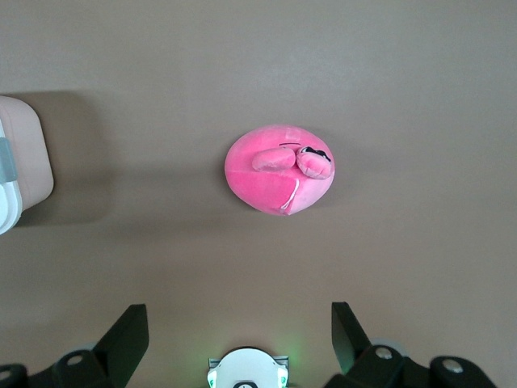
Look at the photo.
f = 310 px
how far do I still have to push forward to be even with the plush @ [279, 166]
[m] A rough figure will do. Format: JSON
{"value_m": 0.27}
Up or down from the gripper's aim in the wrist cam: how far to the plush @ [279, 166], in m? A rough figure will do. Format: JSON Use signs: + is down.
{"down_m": -0.07}
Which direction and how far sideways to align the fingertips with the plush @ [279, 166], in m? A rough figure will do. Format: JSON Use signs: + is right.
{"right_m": 0.04}
